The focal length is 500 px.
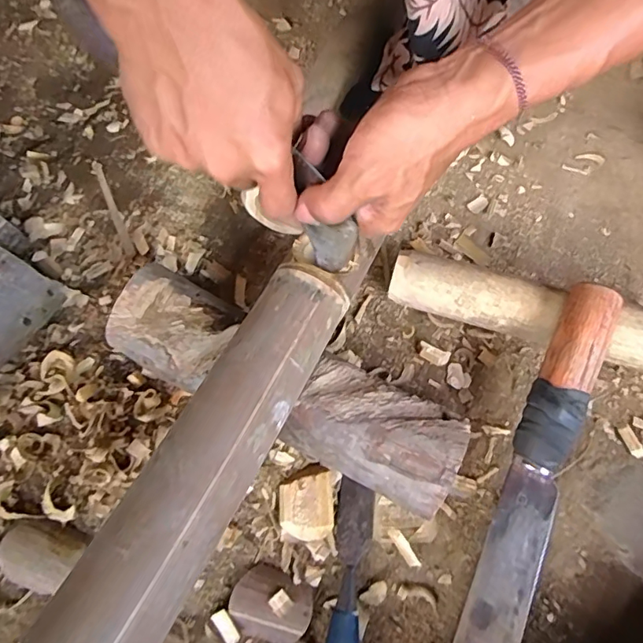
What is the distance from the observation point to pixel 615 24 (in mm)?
228

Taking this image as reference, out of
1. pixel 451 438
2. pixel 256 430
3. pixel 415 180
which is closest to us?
pixel 415 180

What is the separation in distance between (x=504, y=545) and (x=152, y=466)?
0.758 feet

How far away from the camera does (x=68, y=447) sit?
391 mm

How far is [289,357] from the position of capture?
1.024 ft

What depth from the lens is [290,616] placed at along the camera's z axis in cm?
33.8

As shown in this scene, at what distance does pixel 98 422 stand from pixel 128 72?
10.05 inches

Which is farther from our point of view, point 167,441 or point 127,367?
point 127,367

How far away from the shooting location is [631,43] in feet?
0.76

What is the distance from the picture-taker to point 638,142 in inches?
19.55

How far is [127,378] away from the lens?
1.340 ft

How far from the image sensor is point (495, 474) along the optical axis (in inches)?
14.63

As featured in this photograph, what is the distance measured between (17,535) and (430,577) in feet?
0.94

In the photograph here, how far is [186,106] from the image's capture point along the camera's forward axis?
9.31 inches

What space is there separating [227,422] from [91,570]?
0.300ft

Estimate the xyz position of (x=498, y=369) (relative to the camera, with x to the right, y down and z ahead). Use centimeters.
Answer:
(14.6, 3.9, 40.7)

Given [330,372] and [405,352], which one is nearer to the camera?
[330,372]

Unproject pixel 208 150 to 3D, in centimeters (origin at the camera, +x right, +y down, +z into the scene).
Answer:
(-5.6, -8.4, 24.8)

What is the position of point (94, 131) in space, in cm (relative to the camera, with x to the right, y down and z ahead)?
(-23.3, -19.6, 52.3)

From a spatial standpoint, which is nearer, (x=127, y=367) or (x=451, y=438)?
(x=451, y=438)

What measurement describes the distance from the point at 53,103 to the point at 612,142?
0.59 meters

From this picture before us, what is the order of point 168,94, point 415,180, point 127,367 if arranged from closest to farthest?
point 168,94
point 415,180
point 127,367

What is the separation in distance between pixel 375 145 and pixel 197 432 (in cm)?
17.9
